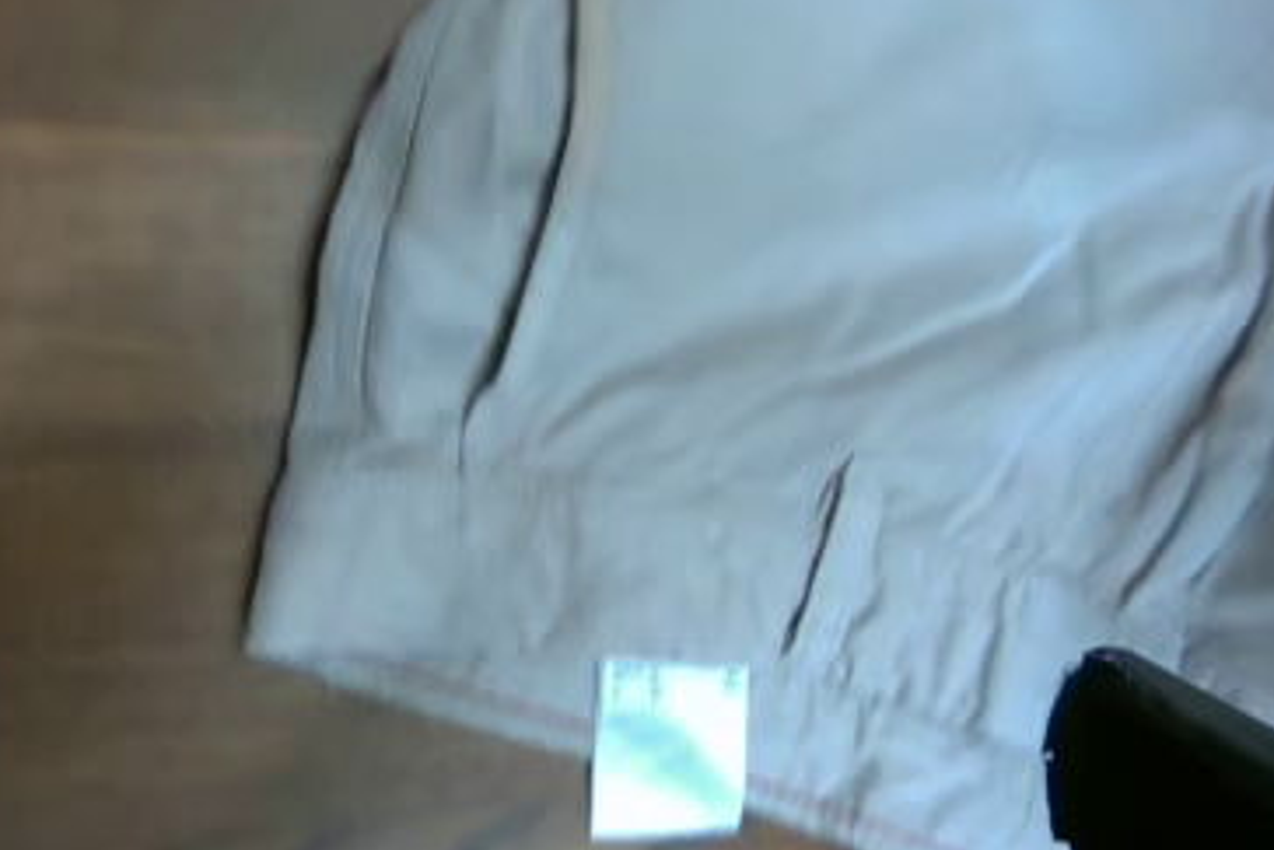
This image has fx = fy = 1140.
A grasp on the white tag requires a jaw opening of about 1.4 inches.
